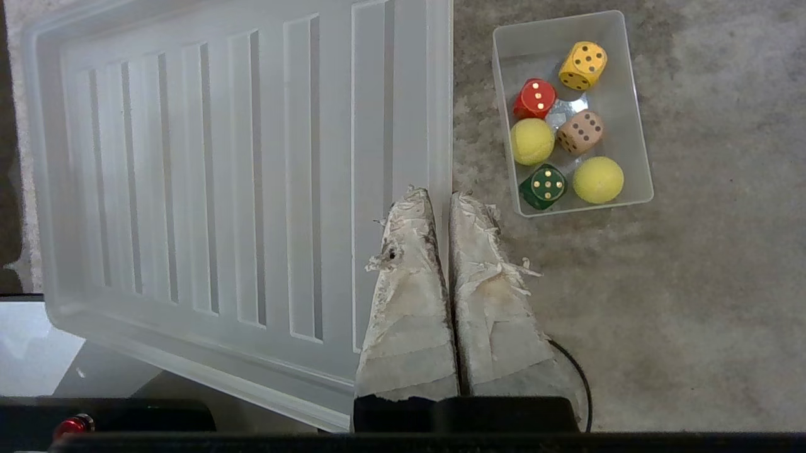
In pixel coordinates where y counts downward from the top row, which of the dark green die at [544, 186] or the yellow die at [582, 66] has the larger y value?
the dark green die
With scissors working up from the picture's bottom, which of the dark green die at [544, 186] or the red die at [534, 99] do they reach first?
the dark green die
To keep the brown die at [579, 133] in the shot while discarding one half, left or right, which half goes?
left
